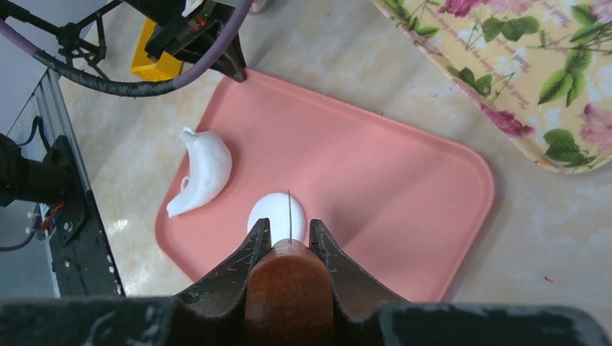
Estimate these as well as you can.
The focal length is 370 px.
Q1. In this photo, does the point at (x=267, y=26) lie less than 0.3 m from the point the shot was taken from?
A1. no

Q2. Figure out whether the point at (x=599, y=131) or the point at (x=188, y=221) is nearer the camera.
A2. point at (x=599, y=131)

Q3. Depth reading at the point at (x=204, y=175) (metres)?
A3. 0.367

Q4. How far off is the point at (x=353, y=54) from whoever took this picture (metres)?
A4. 0.337

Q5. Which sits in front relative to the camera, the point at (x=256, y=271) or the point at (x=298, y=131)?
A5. point at (x=256, y=271)

